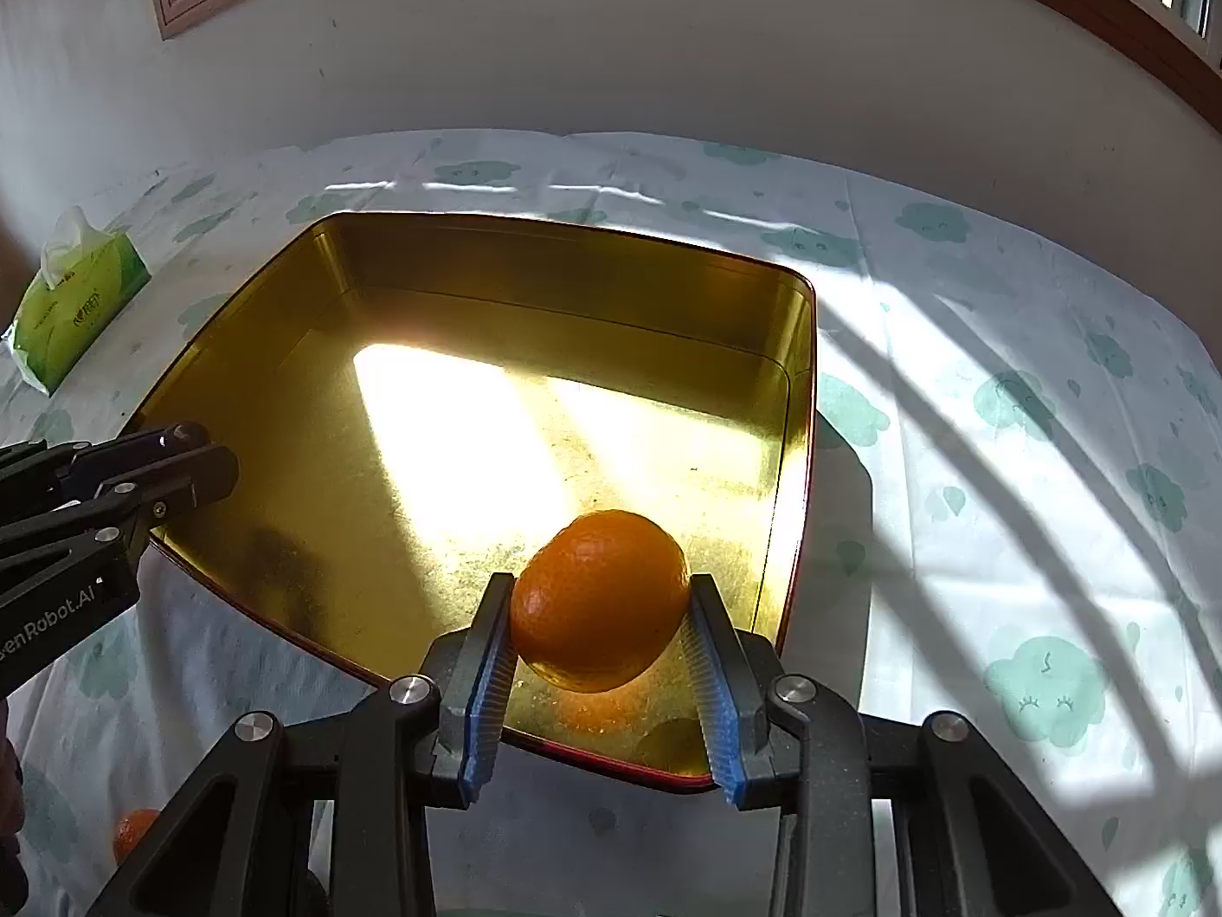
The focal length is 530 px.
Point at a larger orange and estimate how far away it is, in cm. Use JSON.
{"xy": [601, 601], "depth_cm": 9.7}
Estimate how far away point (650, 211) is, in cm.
30.3
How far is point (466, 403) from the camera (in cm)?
21.2
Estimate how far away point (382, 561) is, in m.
0.171
